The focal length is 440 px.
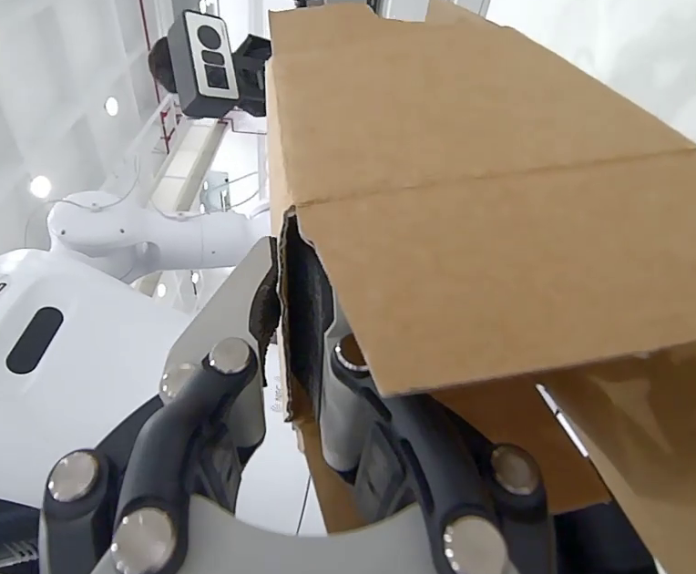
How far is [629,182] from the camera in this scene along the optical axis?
101mm

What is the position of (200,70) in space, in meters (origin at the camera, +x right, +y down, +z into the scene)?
(-0.101, -0.145, 0.277)

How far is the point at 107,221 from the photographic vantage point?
0.545m

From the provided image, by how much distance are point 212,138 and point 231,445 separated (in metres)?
7.081

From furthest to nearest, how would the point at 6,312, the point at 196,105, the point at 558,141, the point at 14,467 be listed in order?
1. the point at 6,312
2. the point at 14,467
3. the point at 196,105
4. the point at 558,141

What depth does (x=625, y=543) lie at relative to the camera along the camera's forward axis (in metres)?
0.680

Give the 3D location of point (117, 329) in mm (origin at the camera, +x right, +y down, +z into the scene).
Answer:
(-224, 41, 410)

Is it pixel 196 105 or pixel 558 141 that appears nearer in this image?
pixel 558 141

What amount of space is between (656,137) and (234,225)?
576 millimetres

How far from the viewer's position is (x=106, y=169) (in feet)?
17.135

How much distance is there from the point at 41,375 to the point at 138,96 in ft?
21.697

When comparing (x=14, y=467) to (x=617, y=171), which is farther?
(x=14, y=467)

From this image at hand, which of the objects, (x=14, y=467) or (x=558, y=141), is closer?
(x=558, y=141)

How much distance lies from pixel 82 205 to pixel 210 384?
1.880 feet

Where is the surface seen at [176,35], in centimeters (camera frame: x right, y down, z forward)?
(-12.0, -17.3, 27.9)

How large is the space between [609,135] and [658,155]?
12 mm

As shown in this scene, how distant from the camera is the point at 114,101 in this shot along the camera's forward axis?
5298mm

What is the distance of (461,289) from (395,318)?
0.047 ft

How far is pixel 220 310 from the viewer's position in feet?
0.330

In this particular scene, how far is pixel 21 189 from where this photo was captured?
13.072 feet

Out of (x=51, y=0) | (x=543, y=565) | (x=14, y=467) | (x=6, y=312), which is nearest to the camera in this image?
(x=543, y=565)

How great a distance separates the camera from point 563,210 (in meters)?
0.096

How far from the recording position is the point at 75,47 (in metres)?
4.482
